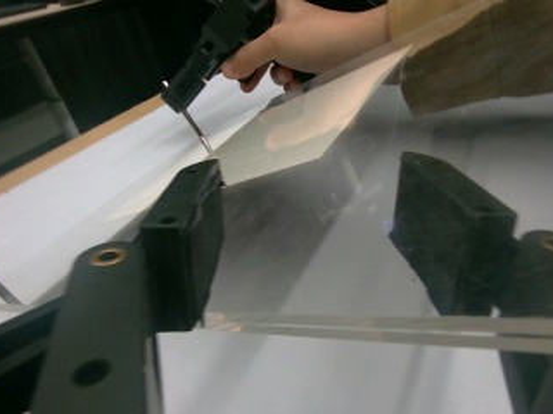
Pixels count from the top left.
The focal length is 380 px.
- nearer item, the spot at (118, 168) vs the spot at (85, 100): The spot at (118, 168).
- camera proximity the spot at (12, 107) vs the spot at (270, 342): The spot at (270, 342).
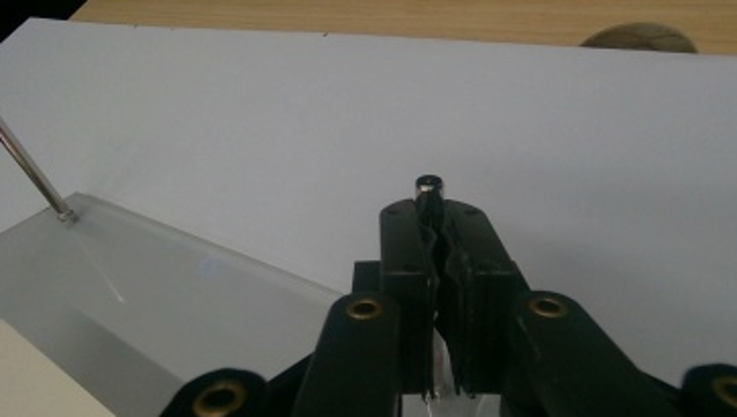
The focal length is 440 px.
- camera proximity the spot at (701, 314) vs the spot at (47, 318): The spot at (701, 314).
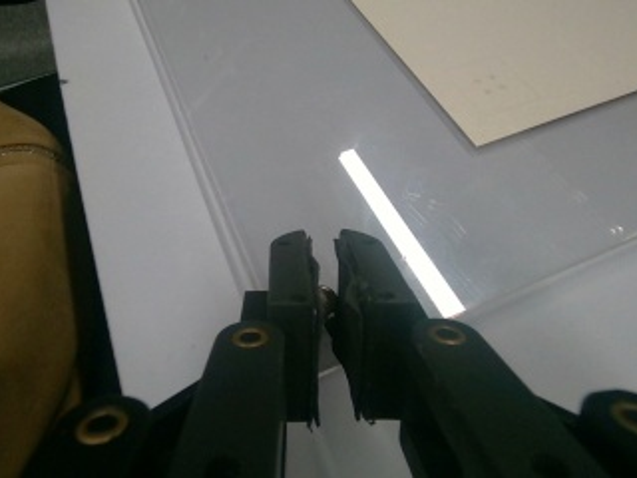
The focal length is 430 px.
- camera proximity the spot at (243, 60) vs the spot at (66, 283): The spot at (66, 283).
